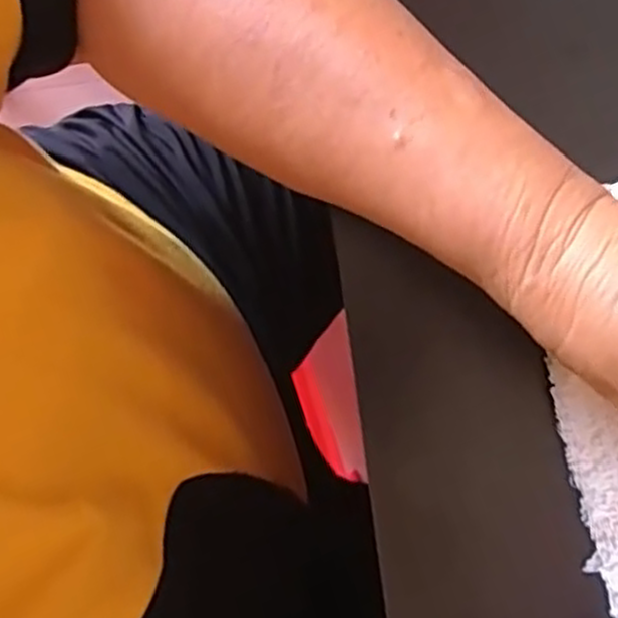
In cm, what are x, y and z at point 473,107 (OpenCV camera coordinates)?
(4.8, -5.9, 21.5)

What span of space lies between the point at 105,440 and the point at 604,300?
0.166 m

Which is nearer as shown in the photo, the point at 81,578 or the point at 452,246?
the point at 452,246

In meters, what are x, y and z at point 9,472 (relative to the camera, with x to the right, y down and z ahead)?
(-0.081, 0.042, 0.233)

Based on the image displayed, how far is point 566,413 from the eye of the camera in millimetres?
272

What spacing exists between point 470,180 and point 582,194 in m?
0.031

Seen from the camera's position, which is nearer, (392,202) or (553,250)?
(553,250)

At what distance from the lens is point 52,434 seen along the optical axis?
0.248 meters

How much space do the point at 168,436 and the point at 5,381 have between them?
0.277 ft

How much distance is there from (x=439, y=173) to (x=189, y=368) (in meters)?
0.155

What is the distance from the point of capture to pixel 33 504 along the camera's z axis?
0.783 ft

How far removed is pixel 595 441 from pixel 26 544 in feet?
0.583

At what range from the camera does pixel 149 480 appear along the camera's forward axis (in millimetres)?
288

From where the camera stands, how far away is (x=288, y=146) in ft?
0.774

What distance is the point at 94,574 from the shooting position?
25.4 centimetres

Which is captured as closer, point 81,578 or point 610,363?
point 610,363

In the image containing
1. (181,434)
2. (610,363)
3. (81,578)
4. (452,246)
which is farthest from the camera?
(181,434)

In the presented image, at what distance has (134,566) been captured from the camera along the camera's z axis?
27.1 centimetres

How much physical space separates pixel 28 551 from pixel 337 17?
17.5 cm

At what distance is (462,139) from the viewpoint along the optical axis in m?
0.212

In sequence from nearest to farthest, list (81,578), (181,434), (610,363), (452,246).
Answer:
(610,363) < (452,246) < (81,578) < (181,434)

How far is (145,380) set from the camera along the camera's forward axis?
297 mm

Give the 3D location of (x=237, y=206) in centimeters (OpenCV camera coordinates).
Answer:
(-4.3, -6.5, 47.5)
